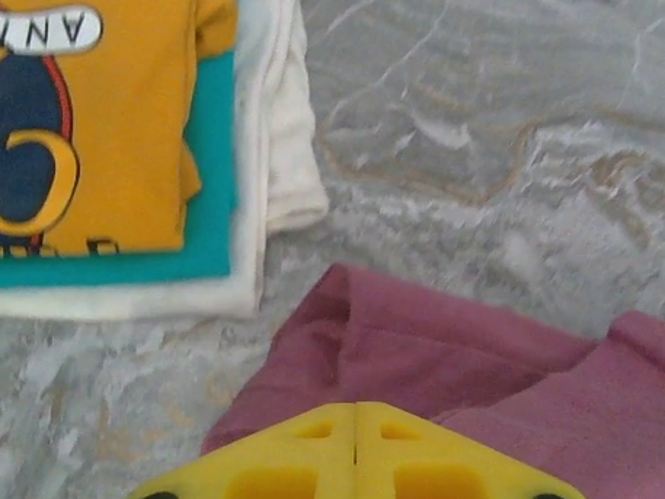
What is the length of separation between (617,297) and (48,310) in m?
0.241

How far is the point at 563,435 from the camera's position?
0.215 meters

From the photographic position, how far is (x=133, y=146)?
8.31 inches

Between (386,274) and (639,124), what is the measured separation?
0.495 ft

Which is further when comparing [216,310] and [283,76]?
[283,76]

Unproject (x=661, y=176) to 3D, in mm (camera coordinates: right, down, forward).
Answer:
(157, -35, 266)

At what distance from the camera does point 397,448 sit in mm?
74

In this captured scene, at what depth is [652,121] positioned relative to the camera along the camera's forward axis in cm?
27.7

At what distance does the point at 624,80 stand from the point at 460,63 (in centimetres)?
8.5

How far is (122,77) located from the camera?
0.218m

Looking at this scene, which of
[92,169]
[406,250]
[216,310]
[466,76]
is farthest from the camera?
[466,76]

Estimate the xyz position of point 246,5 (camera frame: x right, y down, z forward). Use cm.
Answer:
(-4.3, -12.1, 27.8)

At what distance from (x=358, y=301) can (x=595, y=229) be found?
11.6 cm

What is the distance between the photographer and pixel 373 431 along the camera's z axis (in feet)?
0.263

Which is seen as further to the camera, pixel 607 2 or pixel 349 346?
pixel 607 2

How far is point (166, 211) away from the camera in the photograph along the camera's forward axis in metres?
0.208

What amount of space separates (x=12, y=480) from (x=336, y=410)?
19.2 centimetres

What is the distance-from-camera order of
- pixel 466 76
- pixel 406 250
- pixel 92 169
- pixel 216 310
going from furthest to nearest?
pixel 466 76 > pixel 406 250 > pixel 216 310 > pixel 92 169

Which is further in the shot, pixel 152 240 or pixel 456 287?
pixel 456 287

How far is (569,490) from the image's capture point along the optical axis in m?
0.065

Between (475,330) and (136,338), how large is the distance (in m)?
0.140

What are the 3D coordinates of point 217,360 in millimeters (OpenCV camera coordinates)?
(-47, 45, 237)

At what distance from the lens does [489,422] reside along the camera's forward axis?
0.696ft
